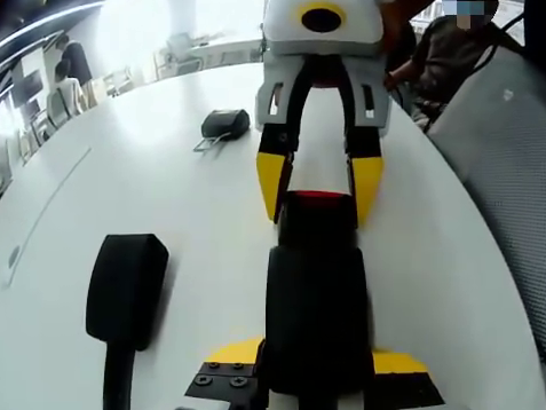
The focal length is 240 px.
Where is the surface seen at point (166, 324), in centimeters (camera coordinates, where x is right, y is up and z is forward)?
(-6.9, -7.0, 12.7)

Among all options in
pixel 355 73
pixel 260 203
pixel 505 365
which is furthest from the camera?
pixel 260 203

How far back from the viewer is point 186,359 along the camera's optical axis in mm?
112

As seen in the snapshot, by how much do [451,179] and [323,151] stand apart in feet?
0.468

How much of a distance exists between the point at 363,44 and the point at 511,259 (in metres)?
0.224

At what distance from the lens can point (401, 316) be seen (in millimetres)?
117

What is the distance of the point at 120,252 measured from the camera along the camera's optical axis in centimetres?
13.4

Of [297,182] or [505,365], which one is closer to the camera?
[505,365]

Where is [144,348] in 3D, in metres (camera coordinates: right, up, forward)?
(-0.084, -0.083, 0.115)

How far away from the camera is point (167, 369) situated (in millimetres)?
107

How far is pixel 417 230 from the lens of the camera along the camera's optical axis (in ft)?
0.530

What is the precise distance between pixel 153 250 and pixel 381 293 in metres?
0.147

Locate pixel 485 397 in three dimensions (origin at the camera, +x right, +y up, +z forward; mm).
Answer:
(119, -111, 64)

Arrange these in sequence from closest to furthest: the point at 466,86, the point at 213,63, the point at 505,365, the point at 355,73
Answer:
the point at 505,365 < the point at 355,73 < the point at 466,86 < the point at 213,63

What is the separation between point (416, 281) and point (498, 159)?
0.171 m

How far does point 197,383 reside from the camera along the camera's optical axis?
0.066 metres

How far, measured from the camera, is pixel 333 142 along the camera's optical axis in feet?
0.847

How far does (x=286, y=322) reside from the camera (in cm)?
9.7

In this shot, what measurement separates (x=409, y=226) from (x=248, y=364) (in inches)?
5.98

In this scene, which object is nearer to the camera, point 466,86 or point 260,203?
point 260,203

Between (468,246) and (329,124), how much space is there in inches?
8.57

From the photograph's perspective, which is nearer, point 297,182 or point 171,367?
point 171,367

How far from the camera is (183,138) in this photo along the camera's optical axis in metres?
0.301
